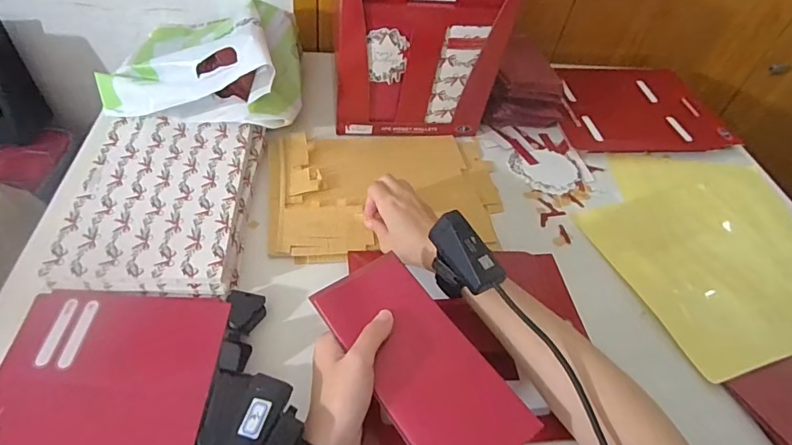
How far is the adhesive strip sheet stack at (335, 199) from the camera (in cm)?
56.7
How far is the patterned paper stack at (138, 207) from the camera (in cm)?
52.4
